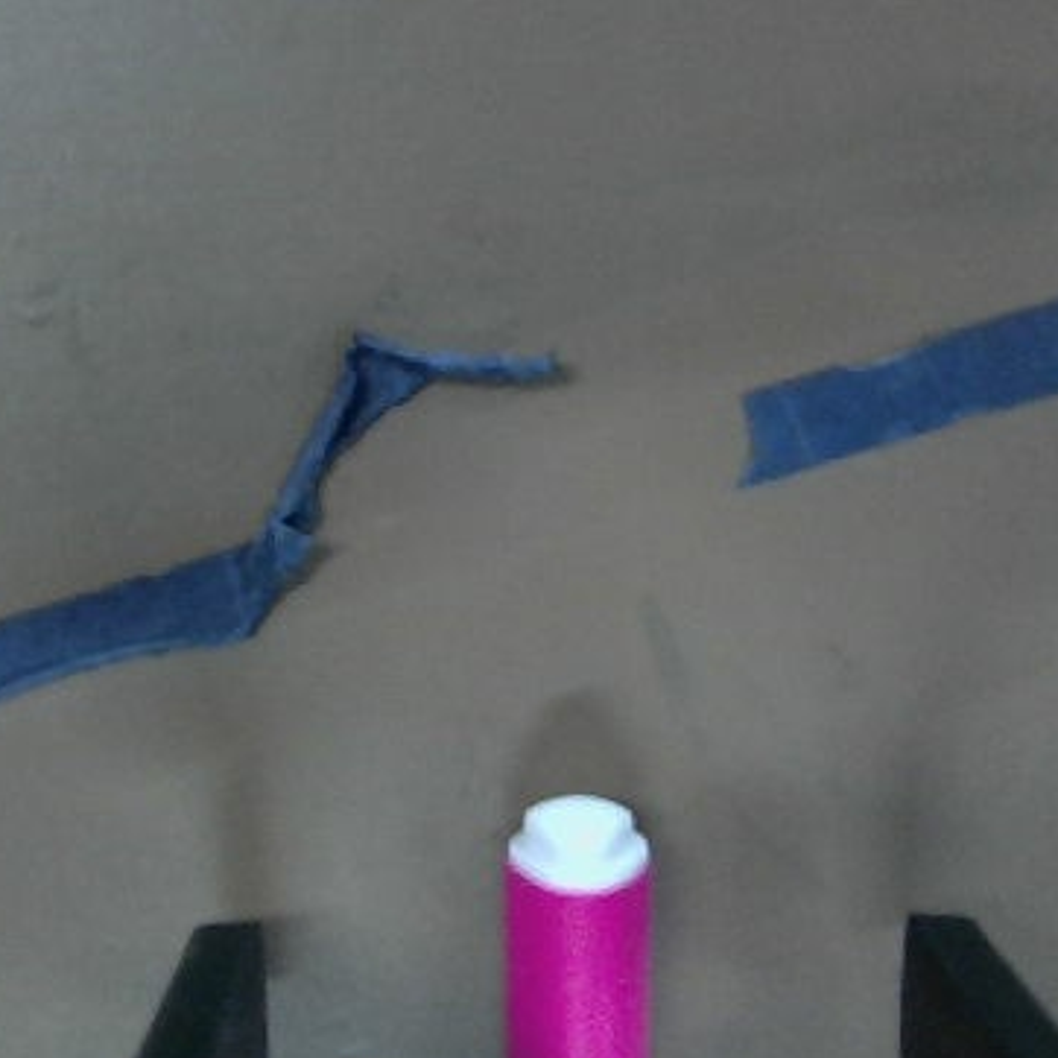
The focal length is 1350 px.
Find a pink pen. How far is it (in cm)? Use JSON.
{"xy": [577, 1012], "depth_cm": 14.4}
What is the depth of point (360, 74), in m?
0.14
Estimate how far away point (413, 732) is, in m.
0.15
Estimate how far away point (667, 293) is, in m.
0.14
